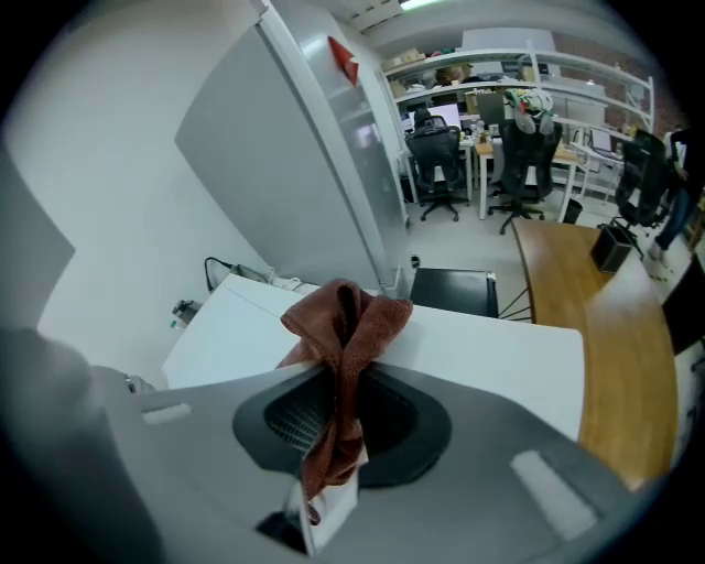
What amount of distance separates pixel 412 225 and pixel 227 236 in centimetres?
187.4

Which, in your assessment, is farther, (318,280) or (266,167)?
(318,280)

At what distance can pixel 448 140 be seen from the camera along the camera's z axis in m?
1.039

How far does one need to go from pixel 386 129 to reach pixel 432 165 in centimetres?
102.3

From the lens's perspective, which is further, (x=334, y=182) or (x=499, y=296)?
(x=499, y=296)

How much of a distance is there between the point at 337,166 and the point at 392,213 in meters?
0.343

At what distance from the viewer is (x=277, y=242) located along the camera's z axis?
0.602 metres

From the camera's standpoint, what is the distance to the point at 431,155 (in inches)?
46.04

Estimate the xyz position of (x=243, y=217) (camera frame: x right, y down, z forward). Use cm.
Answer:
(-39.8, -23.0, 53.9)

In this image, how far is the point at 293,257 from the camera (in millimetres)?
641

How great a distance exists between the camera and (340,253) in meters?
0.553

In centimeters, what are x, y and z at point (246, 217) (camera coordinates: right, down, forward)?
(-38.7, -22.8, 53.8)

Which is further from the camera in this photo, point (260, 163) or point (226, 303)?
point (260, 163)

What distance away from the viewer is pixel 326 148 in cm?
30.5

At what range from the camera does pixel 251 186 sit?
0.429m

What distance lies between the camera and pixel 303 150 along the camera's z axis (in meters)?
0.320

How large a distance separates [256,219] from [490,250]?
181.8 centimetres
